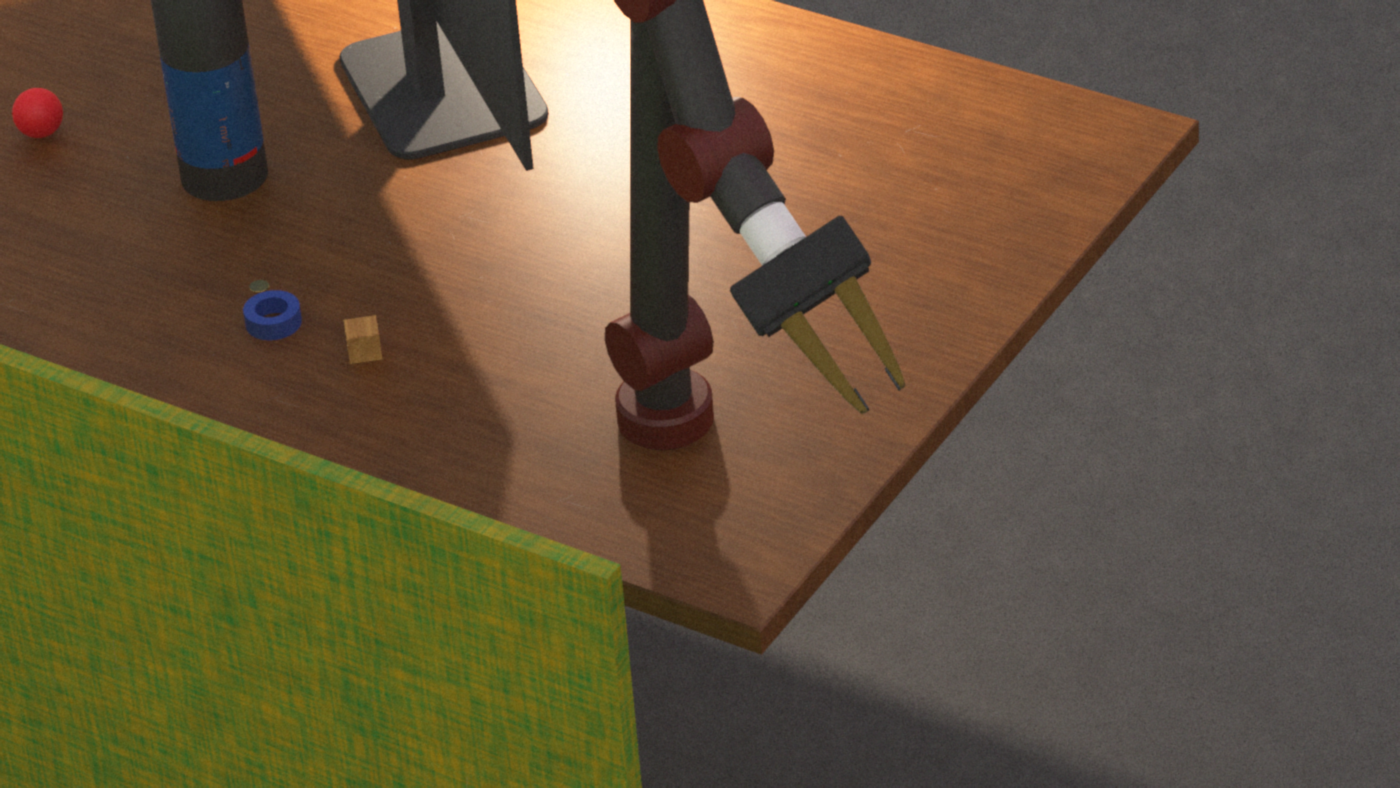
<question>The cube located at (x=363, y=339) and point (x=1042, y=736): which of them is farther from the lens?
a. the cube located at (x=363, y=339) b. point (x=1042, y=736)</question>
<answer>b</answer>
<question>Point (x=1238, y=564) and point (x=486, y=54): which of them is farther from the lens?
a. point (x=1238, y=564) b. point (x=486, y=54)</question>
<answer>a</answer>
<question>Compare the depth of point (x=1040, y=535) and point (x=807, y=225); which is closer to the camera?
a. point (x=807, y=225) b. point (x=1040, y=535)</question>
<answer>a</answer>
